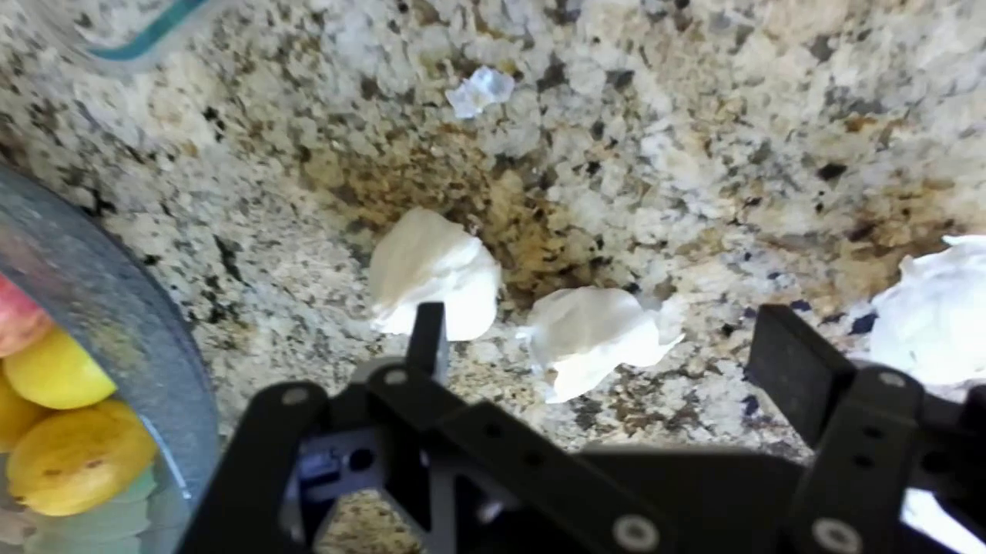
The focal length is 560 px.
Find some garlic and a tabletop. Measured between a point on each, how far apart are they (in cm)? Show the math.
Garlic: pixel (589, 338), depth ≈ 22.6 cm
Tabletop: pixel (731, 155), depth ≈ 21.4 cm
Offset in the image plane ≈ 8.8 cm
Depth offset = 22.6 − 21.4 = 1.2 cm
Straight-line distance = √(offset in the image plane² + depth offset²) = √(8.8² + 1.2²) = 8.9 cm
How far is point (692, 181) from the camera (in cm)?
22.2
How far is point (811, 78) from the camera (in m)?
0.195
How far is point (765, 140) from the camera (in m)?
0.208
